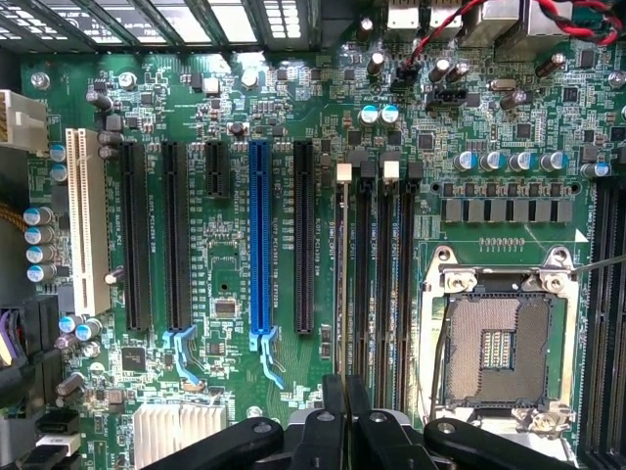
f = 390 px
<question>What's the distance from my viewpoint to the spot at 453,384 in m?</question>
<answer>0.193 meters</answer>
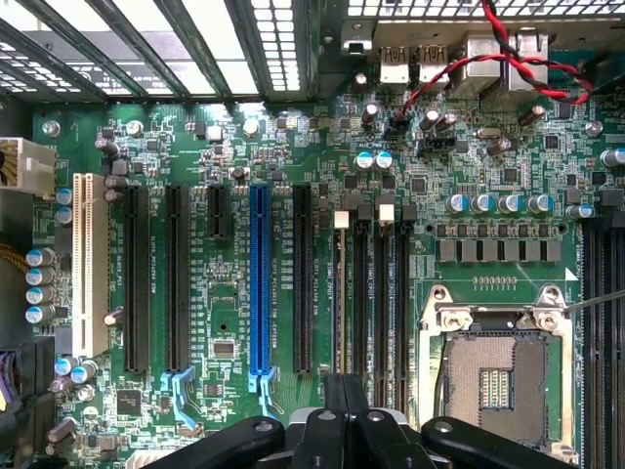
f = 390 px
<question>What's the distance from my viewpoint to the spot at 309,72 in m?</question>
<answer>0.163 meters</answer>
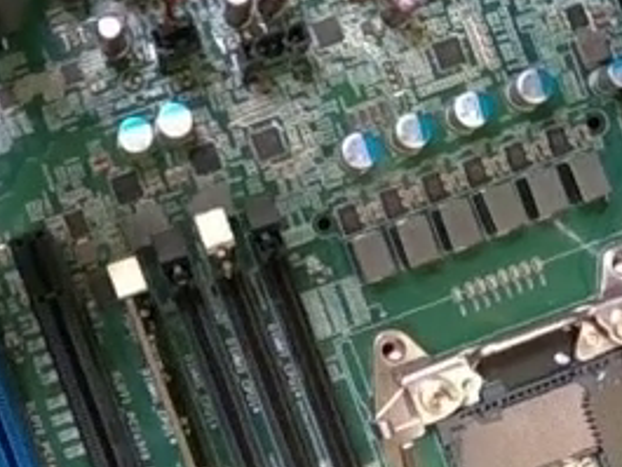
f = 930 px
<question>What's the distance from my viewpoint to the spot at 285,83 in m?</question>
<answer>0.217 meters</answer>
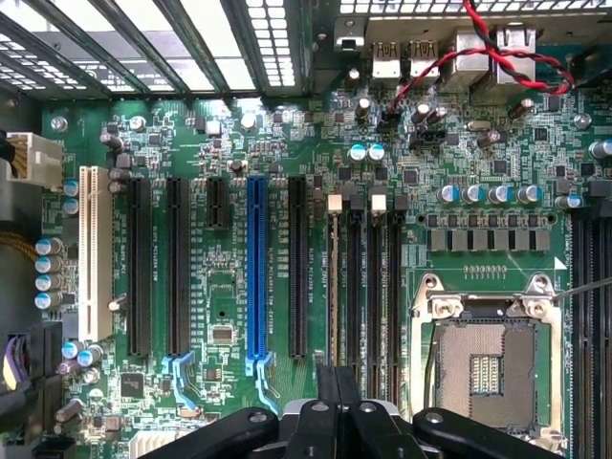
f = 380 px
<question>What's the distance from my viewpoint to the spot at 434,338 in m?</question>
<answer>0.193 meters</answer>
